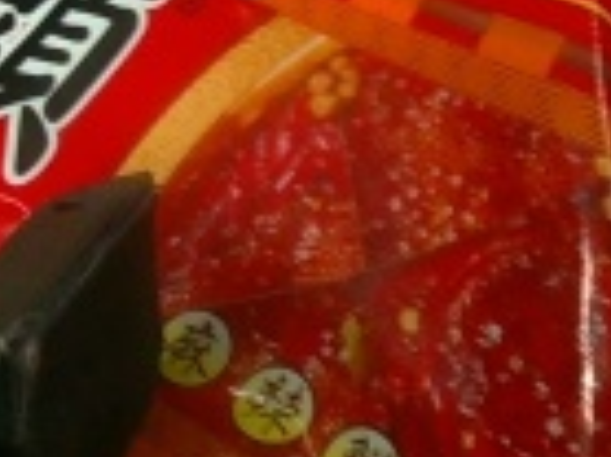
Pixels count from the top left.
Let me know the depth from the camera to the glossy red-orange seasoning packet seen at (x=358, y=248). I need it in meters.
Its depth is about 0.102 m.
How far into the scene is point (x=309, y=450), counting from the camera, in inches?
Somewhere near 3.8 in.
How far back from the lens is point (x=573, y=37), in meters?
0.097 m, roughly.
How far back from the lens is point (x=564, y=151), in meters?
Maybe 0.094 m.
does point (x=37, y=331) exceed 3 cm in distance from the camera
yes
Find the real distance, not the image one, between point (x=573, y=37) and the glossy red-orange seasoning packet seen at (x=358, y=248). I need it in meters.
approx 0.032 m
